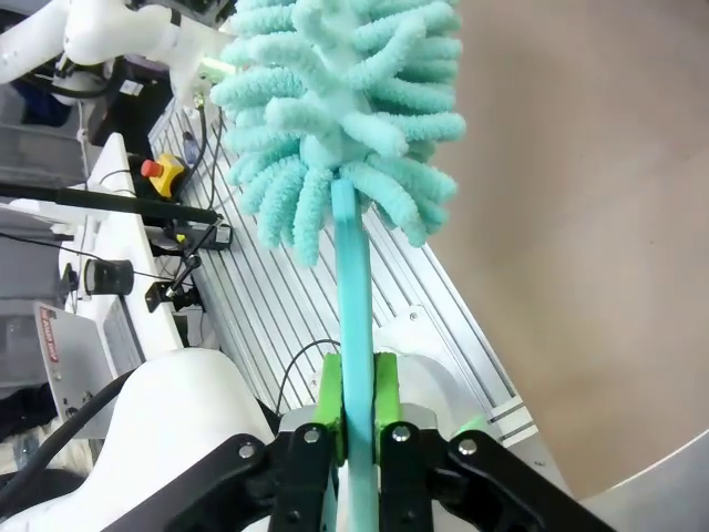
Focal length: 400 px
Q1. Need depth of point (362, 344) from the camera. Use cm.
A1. 11.2 cm

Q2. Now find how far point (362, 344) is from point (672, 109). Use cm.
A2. 37.5 cm

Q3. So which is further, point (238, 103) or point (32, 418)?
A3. point (32, 418)

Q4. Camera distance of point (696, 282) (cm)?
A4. 26.0 cm

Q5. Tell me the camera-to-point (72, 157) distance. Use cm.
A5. 311.8 cm

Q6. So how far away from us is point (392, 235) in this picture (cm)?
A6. 57.9 cm

